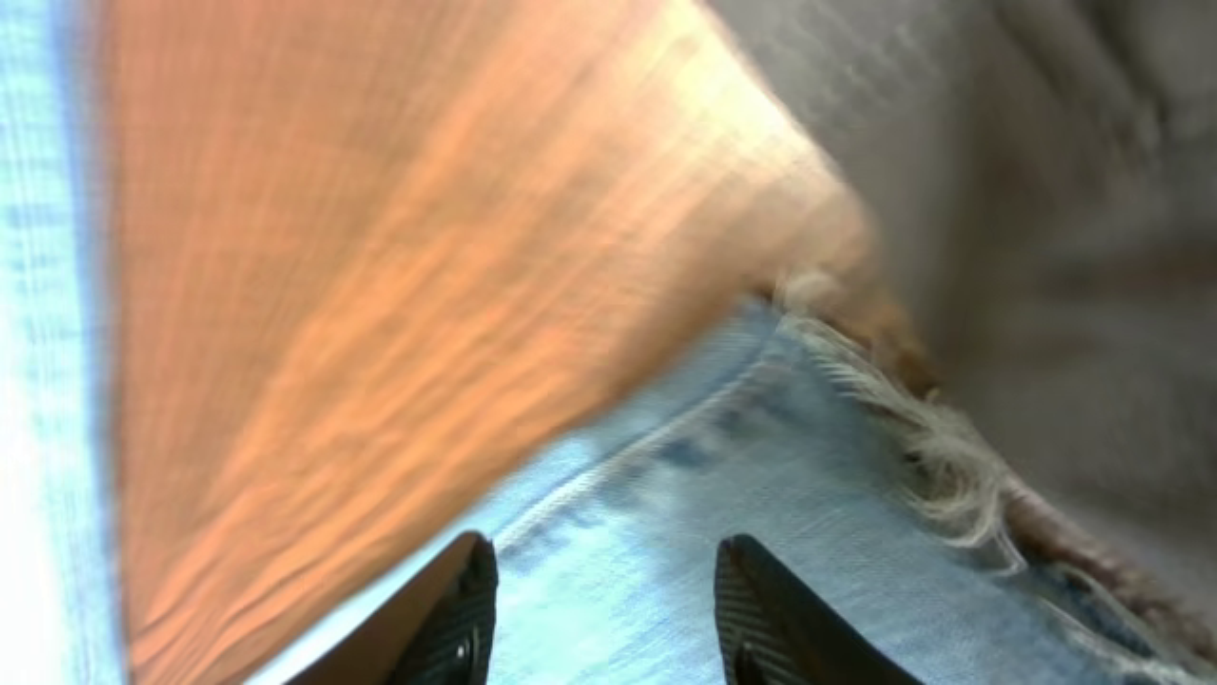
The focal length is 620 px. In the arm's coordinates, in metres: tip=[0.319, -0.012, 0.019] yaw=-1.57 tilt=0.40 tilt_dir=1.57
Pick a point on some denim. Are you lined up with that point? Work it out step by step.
Denim: pixel (761, 497)
Going straight down, the gripper lands at: (670, 449)
Error right in the image: about 0.019 m
Error up in the image: about -0.006 m
Image right, in the arm's axes = (cos(yaw), sin(yaw)) = (cos(-1.57), sin(-1.57)) = (0.001, -1.000)
Image up, in the arm's axes = (-sin(yaw), cos(yaw)) = (1.000, 0.001)
Move = error right * image right + error up * image up = 0.019 * (0.001, -1.000) + (-0.006) * (1.000, 0.001) = (-0.006, -0.019) m
Target = tip + move = (0.319, -0.012) + (-0.006, -0.019) = (0.313, -0.031) m
Length of the move = sqrt((-0.006)^2 + (-0.019)^2) = 0.01992 m
Lined up (within 0.02 m)? 0.01992 < 0.02, so yes
